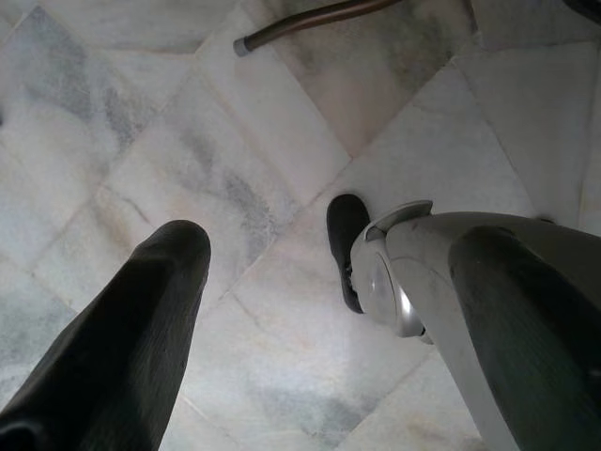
(1) i need the depth for the point at [180, 177]
Measure in cm.
Solution: roughly 61.0cm
(2) How far from the camera would you say the point at [238, 351] is in cm?
Solution: roughly 63.0cm
(3) How much distance separates the camera from the point at [216, 195] in cm?
Solution: roughly 61.1cm
(4) Need depth of the point at [63, 174] from the camera. Measure in cm.
Solution: roughly 61.5cm
(5) Can you estimate how far the point at [452, 38] is from the point at [216, 195] in cm?
Solution: roughly 44.2cm
(6) Could you tell me how far apart the point at [216, 418] and the point at [180, 177] really are in cm?
Solution: roughly 40.5cm
(7) Need depth of the point at [452, 38] from the camera. Measure in cm.
Solution: roughly 59.1cm
